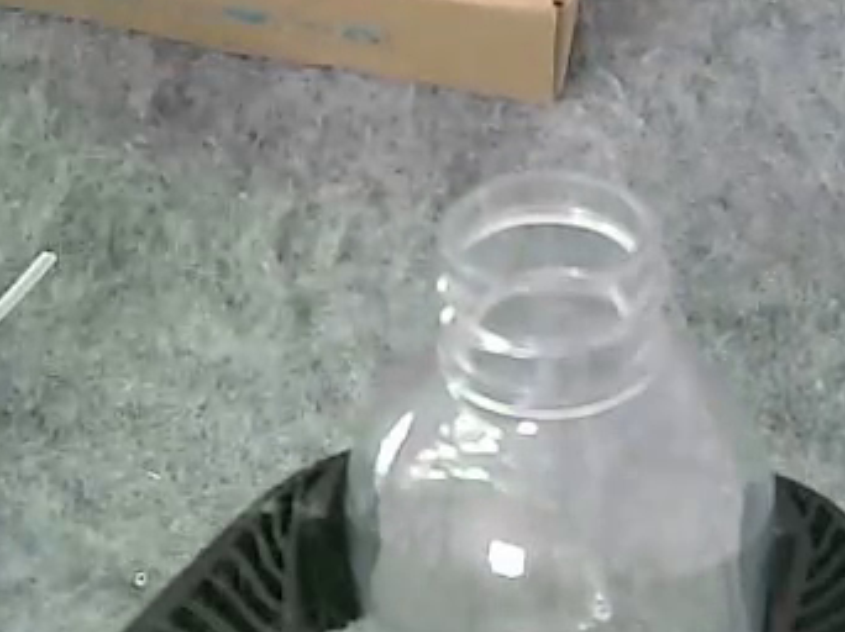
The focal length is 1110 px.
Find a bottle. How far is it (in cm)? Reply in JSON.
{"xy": [557, 494], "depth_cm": 13.1}
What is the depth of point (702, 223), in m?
0.250
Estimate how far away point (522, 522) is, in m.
0.131
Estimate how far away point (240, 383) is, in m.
0.243
